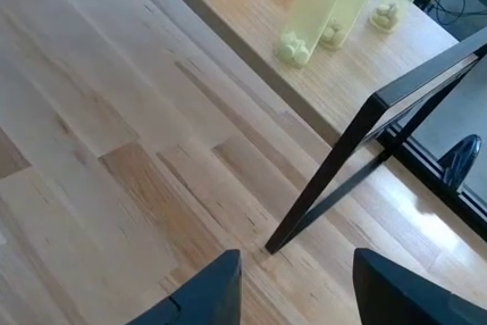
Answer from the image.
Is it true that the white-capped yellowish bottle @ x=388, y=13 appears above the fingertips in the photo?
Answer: yes
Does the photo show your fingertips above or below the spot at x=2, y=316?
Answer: above
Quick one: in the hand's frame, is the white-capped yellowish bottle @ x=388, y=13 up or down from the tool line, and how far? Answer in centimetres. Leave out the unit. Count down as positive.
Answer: -9.2
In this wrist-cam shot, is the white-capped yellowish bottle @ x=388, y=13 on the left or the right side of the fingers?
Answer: right
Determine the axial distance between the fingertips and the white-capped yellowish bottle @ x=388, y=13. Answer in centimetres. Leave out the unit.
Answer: 20.9
